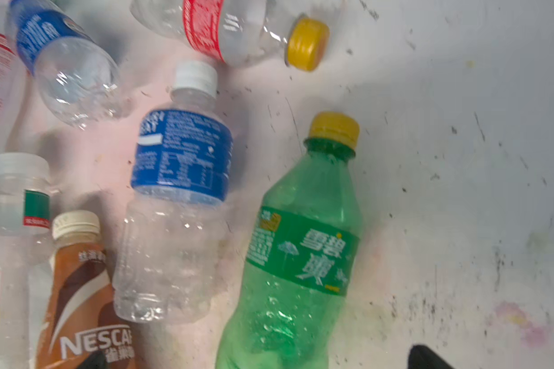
**Question:** Gripper needs to face the pocari sweat bottle at <181, 174>. What's the shift across and up/down, in inches? Count right and up as positive.
**Answer:** -1.7, 0.6

**Question:** Tool tip moves 8 in along its heading. Still short of the pocari sweat bottle at <181, 174> afterwards? Answer yes or no.
**Answer:** no

**Question:** How far ahead of the fingertips, in the direction they point, is the brown bottle at <82, 328>, in inches?
**Answer:** 2.9

**Question:** what's the forward distance to the yellow cap at <308, 36> from the fingertips along the gripper's pointing direction
I need it in inches.
**Answer:** 5.9

**Question:** In this camera frame, is the yellow cap at <308, 36> above or below where the gripper is pointing, i.e. should it move up or down?
**Answer:** up

**Question:** What's the fingertip-to-target distance if the target is the green bottle at <273, 349>, in inches?
**Answer:** 2.6

